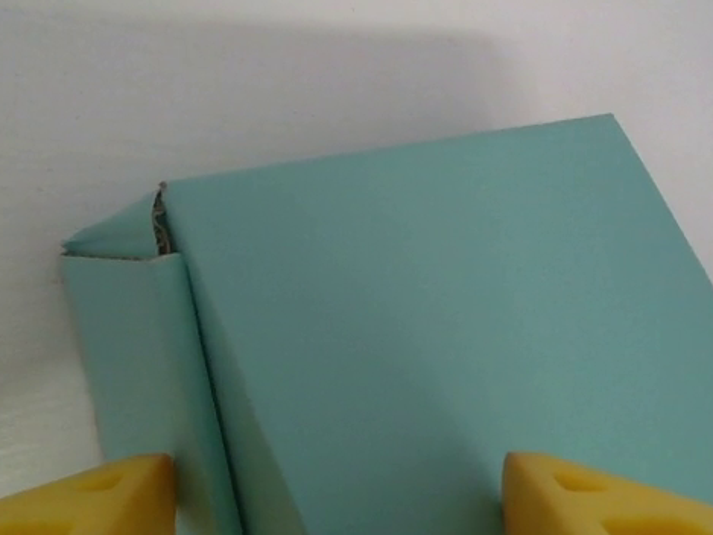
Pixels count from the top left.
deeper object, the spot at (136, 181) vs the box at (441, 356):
the spot at (136, 181)
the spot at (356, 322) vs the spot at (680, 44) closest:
the spot at (356, 322)
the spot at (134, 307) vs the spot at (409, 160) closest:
the spot at (134, 307)
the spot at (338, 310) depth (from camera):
3.7 inches
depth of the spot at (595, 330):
4.9 inches
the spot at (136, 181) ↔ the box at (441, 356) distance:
2.9 inches
